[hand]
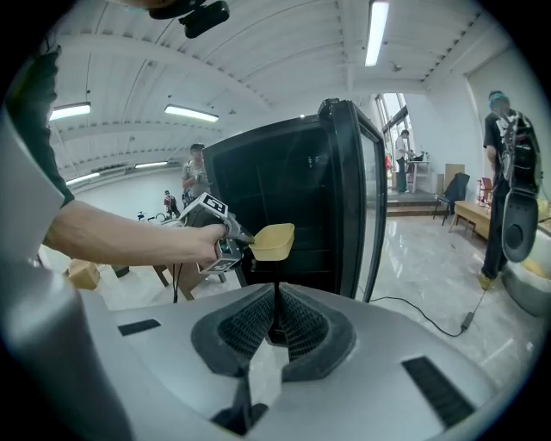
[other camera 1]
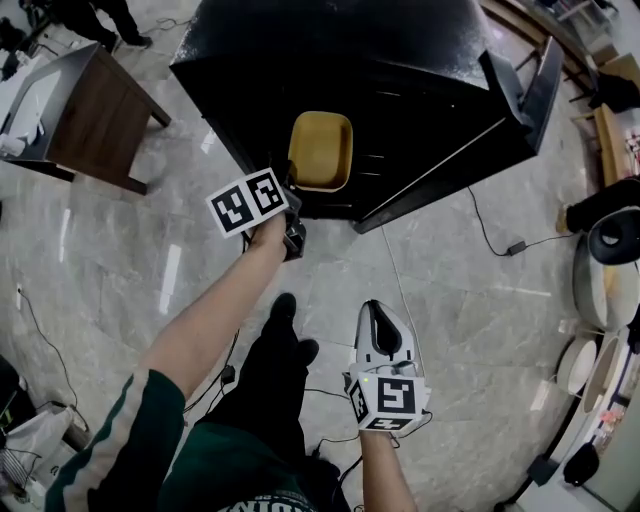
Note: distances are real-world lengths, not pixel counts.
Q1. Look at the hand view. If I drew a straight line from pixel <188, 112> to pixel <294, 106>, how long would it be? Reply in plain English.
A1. Somewhere around 2.32 meters.

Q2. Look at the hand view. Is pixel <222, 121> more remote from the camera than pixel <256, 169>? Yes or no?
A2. Yes

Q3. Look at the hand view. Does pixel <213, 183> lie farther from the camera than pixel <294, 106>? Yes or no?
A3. No

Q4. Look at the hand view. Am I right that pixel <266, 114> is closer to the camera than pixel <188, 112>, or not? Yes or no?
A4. No

